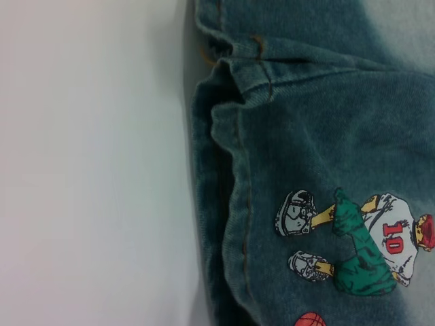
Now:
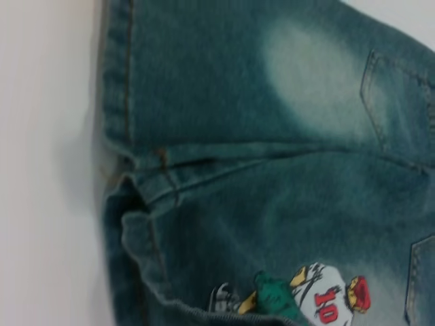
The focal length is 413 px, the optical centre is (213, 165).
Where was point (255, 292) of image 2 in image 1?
[334, 205]
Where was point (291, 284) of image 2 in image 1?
[363, 209]
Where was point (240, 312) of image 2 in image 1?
[314, 222]
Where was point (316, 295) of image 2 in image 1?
[385, 225]
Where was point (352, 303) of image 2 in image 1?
[418, 240]
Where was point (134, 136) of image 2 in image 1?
[226, 29]
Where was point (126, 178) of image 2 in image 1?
[223, 63]
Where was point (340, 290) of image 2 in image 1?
[407, 225]
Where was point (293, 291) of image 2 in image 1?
[364, 216]
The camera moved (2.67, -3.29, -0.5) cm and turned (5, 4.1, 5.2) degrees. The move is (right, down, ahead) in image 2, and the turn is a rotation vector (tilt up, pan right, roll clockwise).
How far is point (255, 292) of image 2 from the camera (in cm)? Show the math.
Same point in image 1: (334, 205)
Lens distortion: small
With the camera's turn undone = (334, 205) rotated by (-5, -4.1, -5.2) degrees = (308, 231)
Disparity in y = 231 - 292 = -61 px
Pixels from centre = 231 - 165 = 66 px
Depth = (focal length * move down - pixels from centre * move ahead) / disparity = (413 * (-3.29) - 66 * (-0.5)) / (-61) = (-1358.77 - (-33)) / (-61) = -1325.77 / (-61) = 21.7 cm
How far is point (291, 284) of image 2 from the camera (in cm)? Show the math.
Same point in image 1: (363, 209)
Lens distortion: small
With the camera's turn undone = (363, 209) rotated by (-5, -4.1, -5.2) degrees = (337, 232)
Disparity in y = 232 - 284 = -52 px
Pixels from centre = 232 - 165 = 67 px
Depth = (focal length * move down - pixels from centre * move ahead) / disparity = (413 * (-3.29) - 67 * (-0.5)) / (-52) = (-1358.77 - (-33.5)) / (-52) = -1325.27 / (-52) = 25.5 cm
